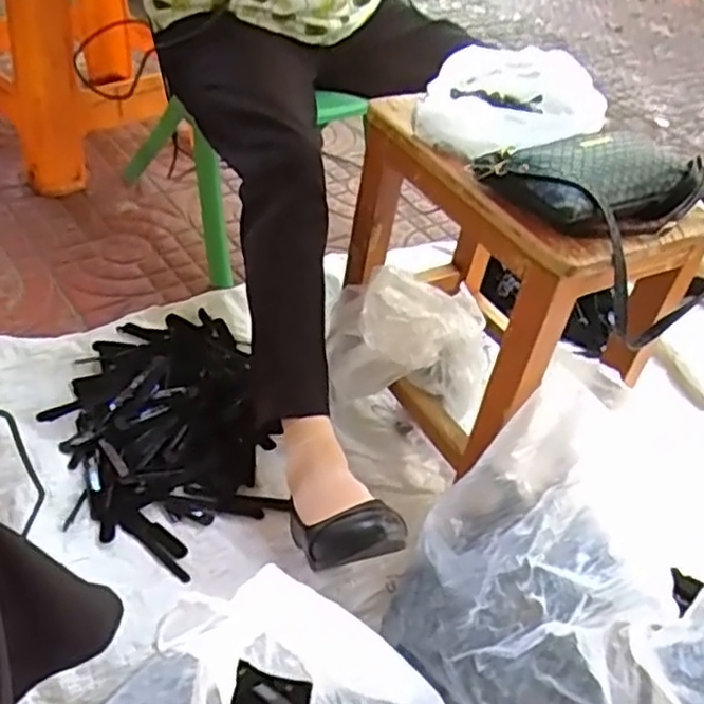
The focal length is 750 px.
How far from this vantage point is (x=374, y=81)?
1.081 meters

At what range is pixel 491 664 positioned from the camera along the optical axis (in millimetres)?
586

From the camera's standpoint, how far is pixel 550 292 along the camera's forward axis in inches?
25.44

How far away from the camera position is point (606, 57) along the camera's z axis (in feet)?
6.519

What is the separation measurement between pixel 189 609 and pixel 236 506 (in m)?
0.334

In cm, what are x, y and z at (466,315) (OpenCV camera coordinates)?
(12.9, -4.1, 83.7)

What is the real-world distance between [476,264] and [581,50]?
4.282 feet

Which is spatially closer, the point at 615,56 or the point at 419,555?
the point at 419,555

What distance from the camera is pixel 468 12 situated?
207.1cm

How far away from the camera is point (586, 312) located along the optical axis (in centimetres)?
111.2

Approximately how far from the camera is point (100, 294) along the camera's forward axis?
1.097 m

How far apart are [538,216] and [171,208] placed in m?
0.752

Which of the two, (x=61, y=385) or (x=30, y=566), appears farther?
(x=61, y=385)

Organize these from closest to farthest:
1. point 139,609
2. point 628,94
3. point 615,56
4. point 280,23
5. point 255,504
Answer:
point 139,609
point 255,504
point 280,23
point 628,94
point 615,56

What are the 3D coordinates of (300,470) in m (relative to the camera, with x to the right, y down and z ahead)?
(-0.054, 0.125, 0.782)

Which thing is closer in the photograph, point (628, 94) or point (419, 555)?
point (419, 555)

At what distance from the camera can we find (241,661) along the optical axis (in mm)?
517

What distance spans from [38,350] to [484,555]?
1.940ft

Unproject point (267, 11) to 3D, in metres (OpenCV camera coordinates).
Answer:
(-0.106, -0.432, 0.944)

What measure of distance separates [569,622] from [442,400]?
34.4cm

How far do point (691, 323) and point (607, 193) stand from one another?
594 mm

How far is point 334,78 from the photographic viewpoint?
104.7cm

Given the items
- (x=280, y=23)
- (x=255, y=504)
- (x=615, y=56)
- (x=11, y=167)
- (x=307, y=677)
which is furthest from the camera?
(x=615, y=56)
